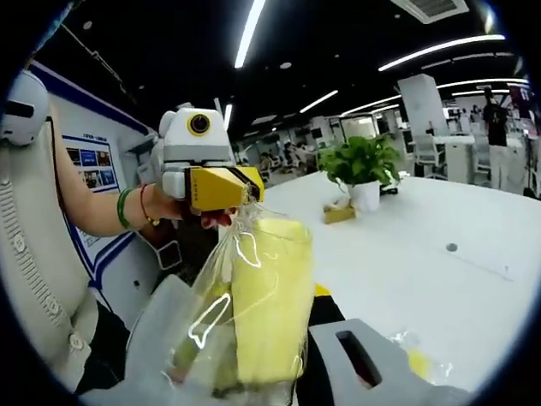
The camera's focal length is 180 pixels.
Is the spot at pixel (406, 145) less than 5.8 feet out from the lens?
no
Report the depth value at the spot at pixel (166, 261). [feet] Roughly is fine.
5 feet
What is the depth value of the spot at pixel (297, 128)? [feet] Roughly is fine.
17 feet
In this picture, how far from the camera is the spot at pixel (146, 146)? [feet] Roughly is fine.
7 feet
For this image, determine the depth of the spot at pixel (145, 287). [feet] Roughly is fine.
5 feet
